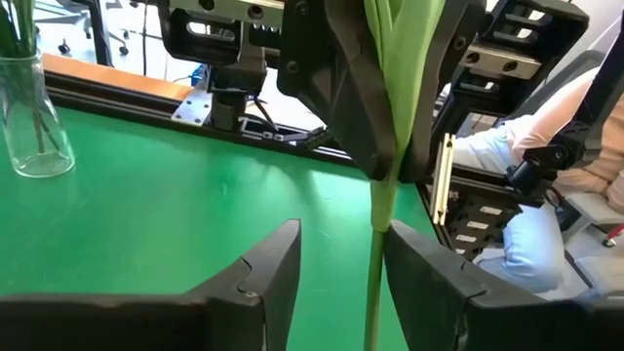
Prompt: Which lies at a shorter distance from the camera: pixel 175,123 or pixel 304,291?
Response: Pixel 304,291

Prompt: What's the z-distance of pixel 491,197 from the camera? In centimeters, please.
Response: 63.0 cm

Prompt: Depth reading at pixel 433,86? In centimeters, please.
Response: 9.2 cm

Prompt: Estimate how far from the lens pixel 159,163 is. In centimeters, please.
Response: 45.4 cm

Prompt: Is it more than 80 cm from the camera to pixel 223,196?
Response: No

